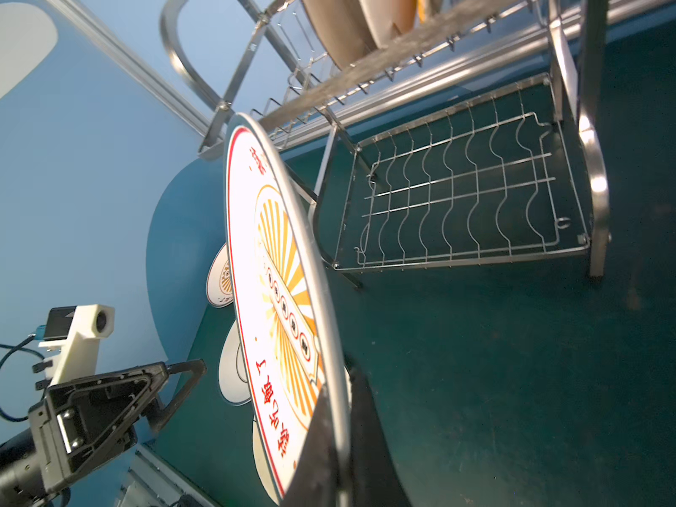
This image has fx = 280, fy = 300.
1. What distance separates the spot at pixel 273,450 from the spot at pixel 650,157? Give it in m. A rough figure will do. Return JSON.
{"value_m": 0.50}
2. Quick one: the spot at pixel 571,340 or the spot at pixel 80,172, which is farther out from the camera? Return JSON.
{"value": "spot at pixel 80,172"}
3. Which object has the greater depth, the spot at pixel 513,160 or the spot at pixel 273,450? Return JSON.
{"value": "spot at pixel 513,160"}
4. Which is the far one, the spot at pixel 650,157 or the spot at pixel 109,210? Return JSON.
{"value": "spot at pixel 109,210"}
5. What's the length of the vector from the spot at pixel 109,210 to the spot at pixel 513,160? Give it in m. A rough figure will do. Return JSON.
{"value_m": 0.81}
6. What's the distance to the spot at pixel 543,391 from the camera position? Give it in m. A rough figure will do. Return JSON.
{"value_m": 0.32}
